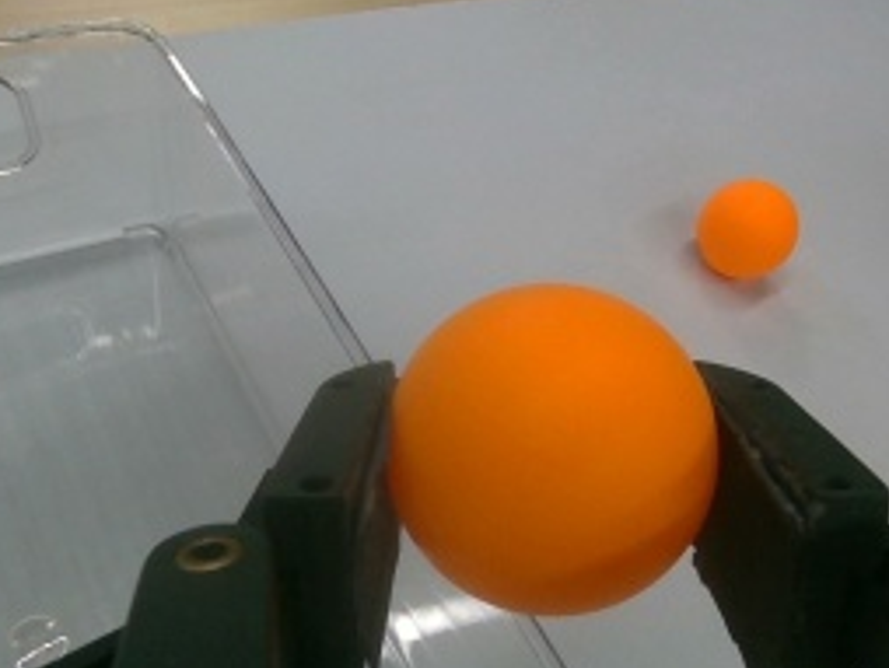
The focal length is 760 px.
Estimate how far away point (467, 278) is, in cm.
28.8
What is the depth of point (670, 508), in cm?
7.9
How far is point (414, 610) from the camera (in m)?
0.210
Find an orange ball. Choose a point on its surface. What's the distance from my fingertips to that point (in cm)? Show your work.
Where the fingertips would meet: at (534, 428), depth ≈ 11.4 cm
Orange ball: at (554, 417), depth ≈ 7.0 cm
Forward = object depth − fingertip depth = 7.0 − 11.4 = -4.4 cm
Right of the fingertips ≈ -0.2 cm
Down from the fingertips ≈ -0.4 cm
Total distance = √(forward² + right² + down²) = √((-4.4)² + (-0.2)² + (-0.4)²) = 4.4 cm
